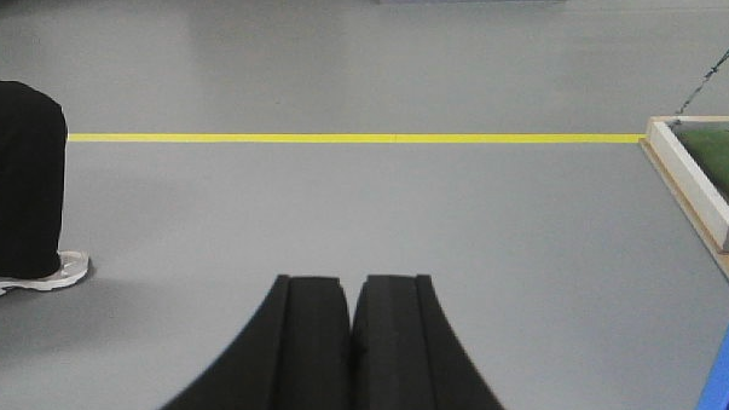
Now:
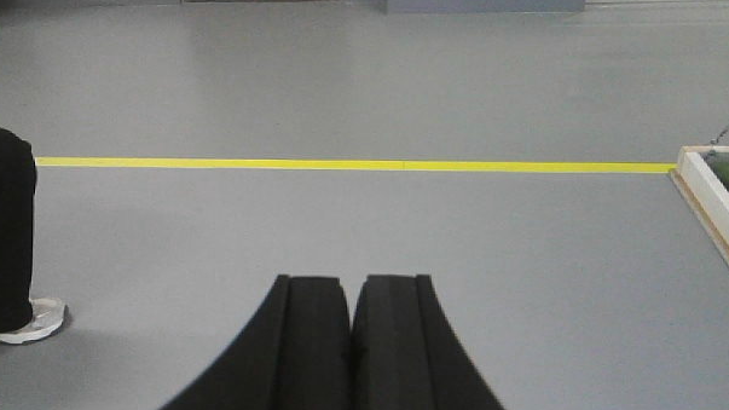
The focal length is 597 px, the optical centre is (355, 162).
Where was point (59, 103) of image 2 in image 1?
[70, 86]
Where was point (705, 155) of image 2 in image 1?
[671, 124]
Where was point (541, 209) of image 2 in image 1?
[521, 175]
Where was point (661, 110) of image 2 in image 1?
[635, 88]
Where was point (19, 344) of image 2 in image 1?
[49, 290]
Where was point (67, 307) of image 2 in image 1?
[90, 259]
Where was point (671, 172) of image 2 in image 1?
[641, 141]
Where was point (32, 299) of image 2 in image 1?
[59, 251]
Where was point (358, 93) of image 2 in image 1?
[353, 75]
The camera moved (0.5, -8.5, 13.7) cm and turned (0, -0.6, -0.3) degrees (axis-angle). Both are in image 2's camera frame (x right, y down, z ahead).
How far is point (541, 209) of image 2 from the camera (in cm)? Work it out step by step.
Same point in image 1: (521, 175)
Lens distortion: small
Without the rotation = (521, 175) rotated by (0, 0.6, 0.3) degrees = (528, 176)
Disparity in y = 176 - 209 = -33 px
Pixels from centre = 176 - 162 = 14 px
Depth = (focal length * move down - pixels from centre * move ahead) / disparity = (597 * (-8.5) - 14 * 13.7) / (-33) = (-5074.5 - 191.8) / (-33) = -5266.3 / (-33) = 159.6 cm
